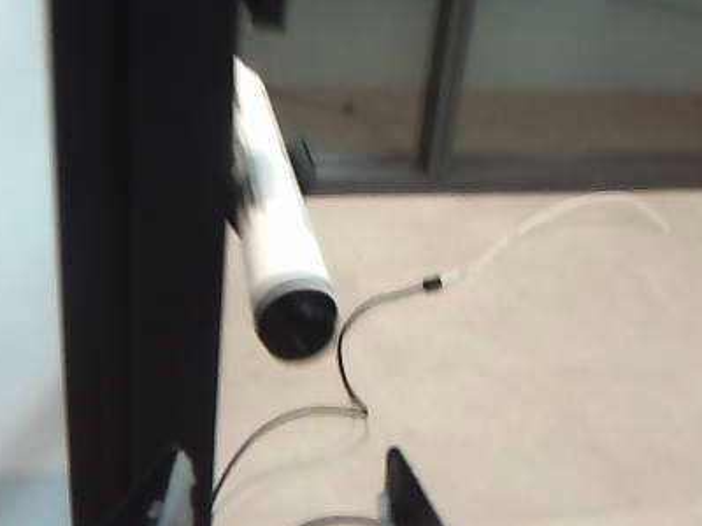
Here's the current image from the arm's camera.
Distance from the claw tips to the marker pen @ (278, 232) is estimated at 68 millimeters.
